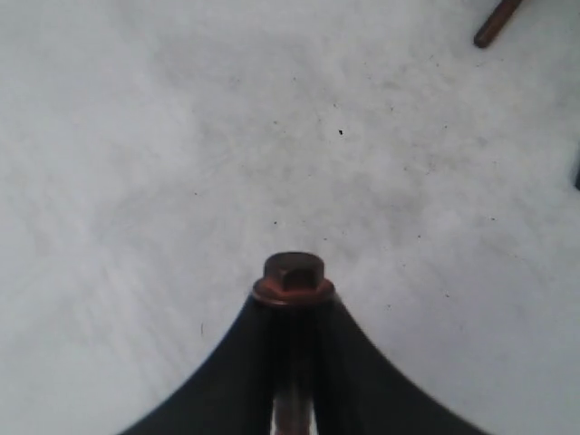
1. is pixel (x=206, y=369) closer than 2 inches to the camera
Write 1 for yes and 0 for no.
0
2. Okay, how far behind pixel (x=412, y=357) does pixel (x=138, y=45) sit, in inches?
~1.4 inches
3. Estimate how far from the lens pixel (x=563, y=302) is. Measure in inches.
~9.6 inches
4. Pixel (x=464, y=382) or pixel (x=292, y=363): which one is farther away from the camera?
pixel (x=464, y=382)
5. What's the depth of pixel (x=411, y=201) in this frame, in inches?
~10.0 inches
6. Pixel (x=292, y=363) to pixel (x=206, y=369), how far, in inches?
~1.1 inches
7. Tell me how far it is between pixel (x=464, y=382) and pixel (x=411, y=201). Measure in inches.
~3.9 inches
